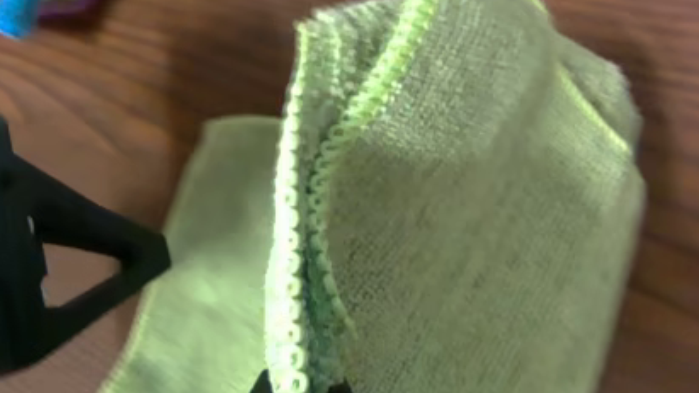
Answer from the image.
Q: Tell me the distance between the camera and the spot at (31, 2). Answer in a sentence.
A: The depth is 262 millimeters.
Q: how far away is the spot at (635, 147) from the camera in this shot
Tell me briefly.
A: Looks like 198 millimeters.
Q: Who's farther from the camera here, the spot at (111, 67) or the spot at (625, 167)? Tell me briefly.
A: The spot at (111, 67).
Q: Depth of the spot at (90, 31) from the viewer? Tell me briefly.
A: 302 millimeters, roughly.
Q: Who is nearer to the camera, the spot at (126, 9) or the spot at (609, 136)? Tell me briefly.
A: The spot at (609, 136), by the look of it.
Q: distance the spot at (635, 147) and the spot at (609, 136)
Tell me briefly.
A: Roughly 13 millimeters in a straight line.
